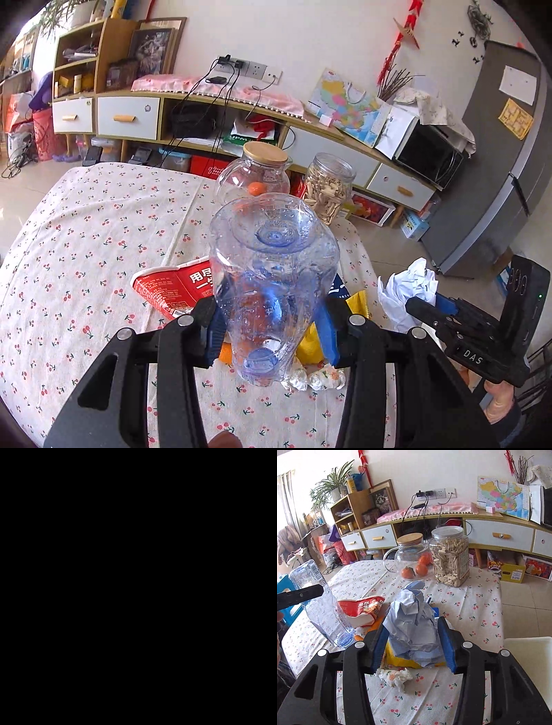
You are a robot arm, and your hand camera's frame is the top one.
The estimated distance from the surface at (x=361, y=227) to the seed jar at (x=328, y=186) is 34 in.
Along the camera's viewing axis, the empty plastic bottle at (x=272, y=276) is 3 in out.
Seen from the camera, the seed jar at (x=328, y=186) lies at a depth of 14 in.
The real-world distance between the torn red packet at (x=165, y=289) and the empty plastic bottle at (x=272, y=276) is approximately 7 in.
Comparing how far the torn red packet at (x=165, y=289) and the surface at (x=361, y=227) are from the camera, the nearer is the torn red packet at (x=165, y=289).
